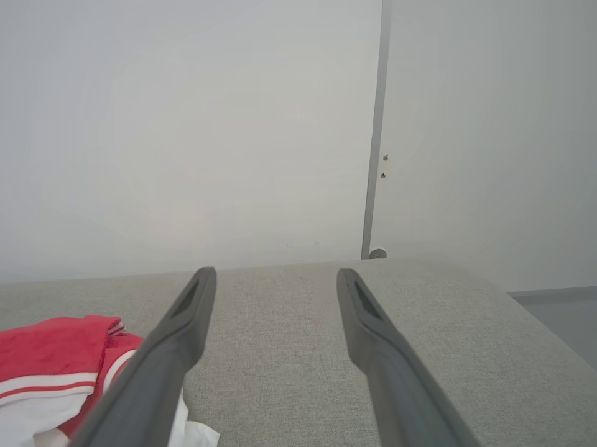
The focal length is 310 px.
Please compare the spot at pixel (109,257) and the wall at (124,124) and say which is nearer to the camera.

the wall at (124,124)

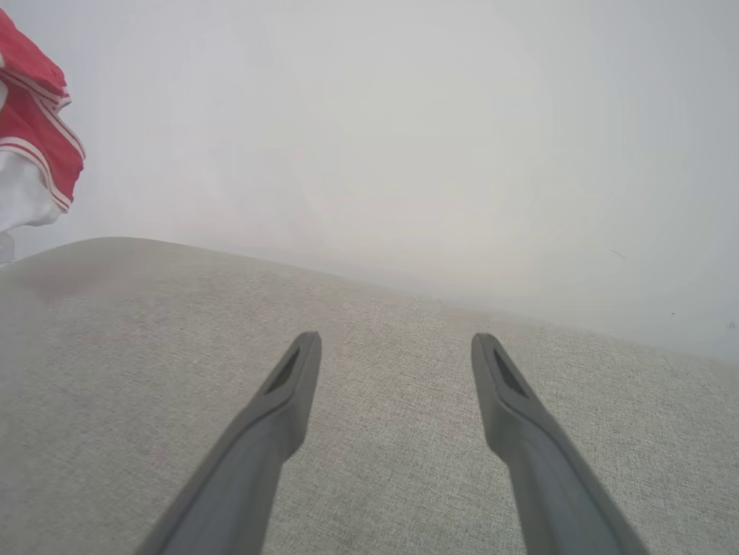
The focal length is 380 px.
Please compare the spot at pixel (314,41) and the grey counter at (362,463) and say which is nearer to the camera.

the grey counter at (362,463)

